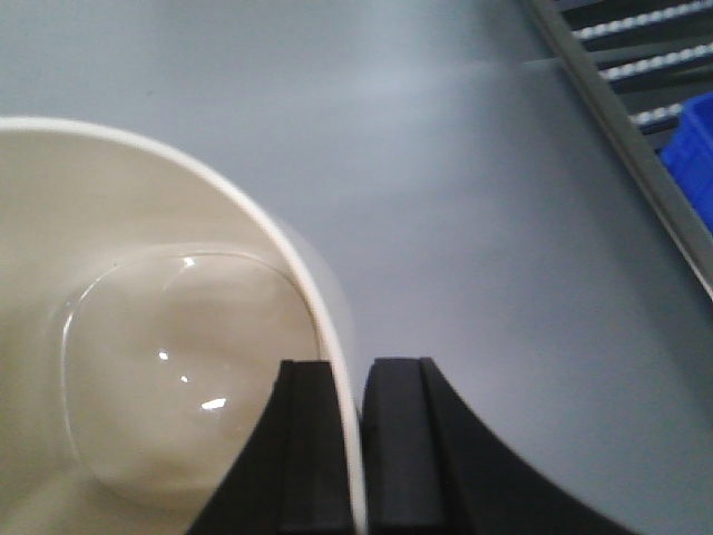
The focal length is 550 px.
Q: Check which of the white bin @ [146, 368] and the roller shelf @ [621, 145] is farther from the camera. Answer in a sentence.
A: Comparing how far the white bin @ [146, 368] and the roller shelf @ [621, 145] are from the camera, the farther is the roller shelf.
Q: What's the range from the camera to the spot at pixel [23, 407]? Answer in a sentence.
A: The spot at pixel [23, 407] appears at a camera distance of 17.0 centimetres.
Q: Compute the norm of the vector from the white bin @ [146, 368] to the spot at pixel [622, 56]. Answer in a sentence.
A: The distance separating the white bin @ [146, 368] and the spot at pixel [622, 56] is roughly 160.1 centimetres.
